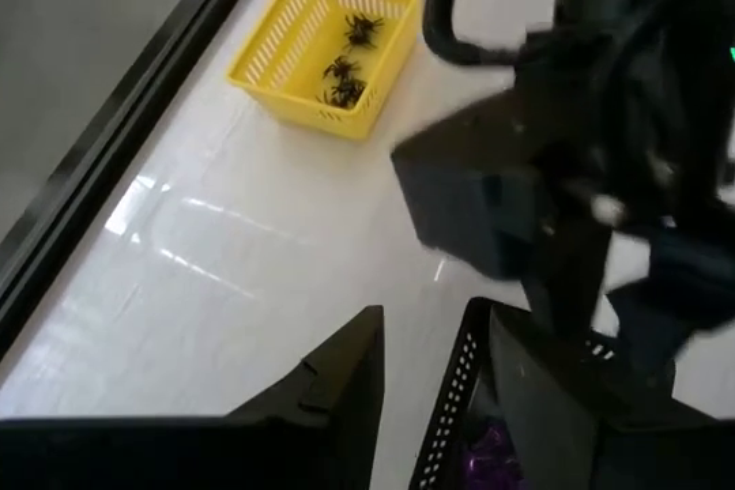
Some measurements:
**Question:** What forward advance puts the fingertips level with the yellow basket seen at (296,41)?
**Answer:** 32.1 cm.

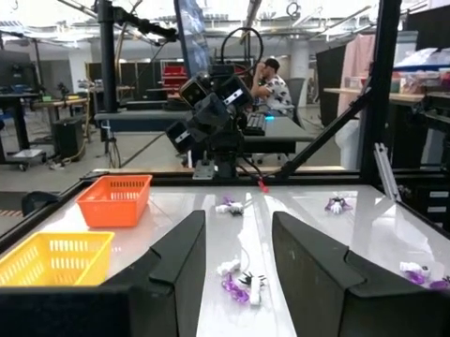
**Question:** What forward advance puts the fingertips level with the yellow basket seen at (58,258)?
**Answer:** 25.4 cm.

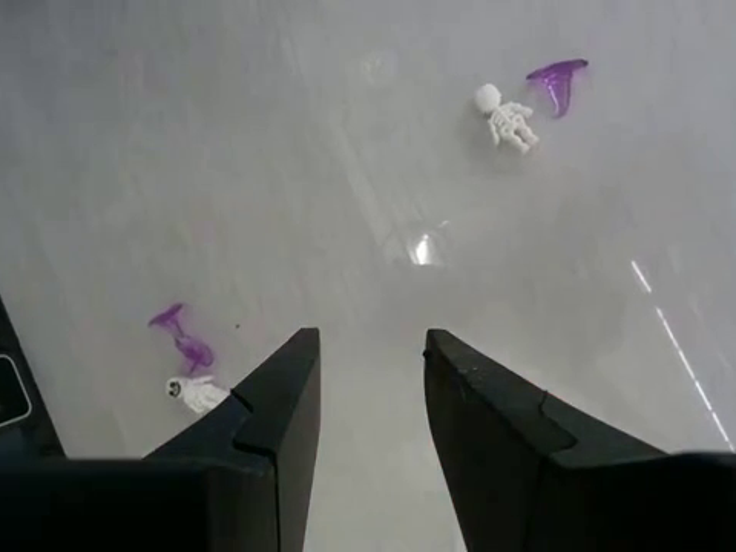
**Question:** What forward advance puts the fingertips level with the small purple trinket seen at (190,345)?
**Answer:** 15.2 cm.

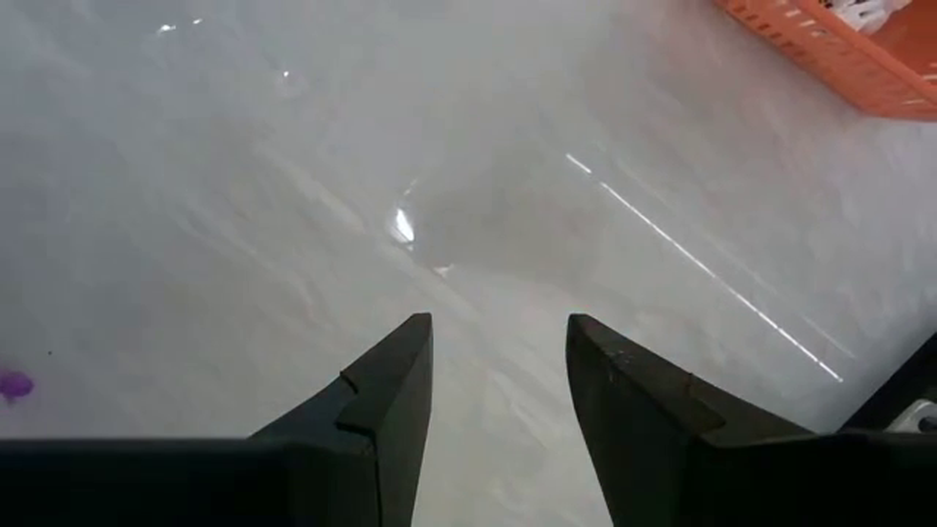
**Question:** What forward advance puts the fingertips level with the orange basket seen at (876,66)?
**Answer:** 10.7 cm.

